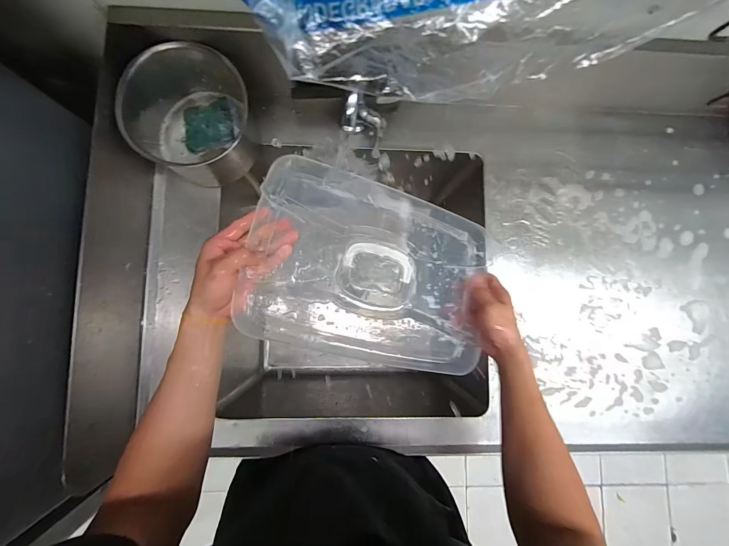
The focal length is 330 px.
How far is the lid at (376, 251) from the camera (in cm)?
51.8
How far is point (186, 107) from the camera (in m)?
0.496
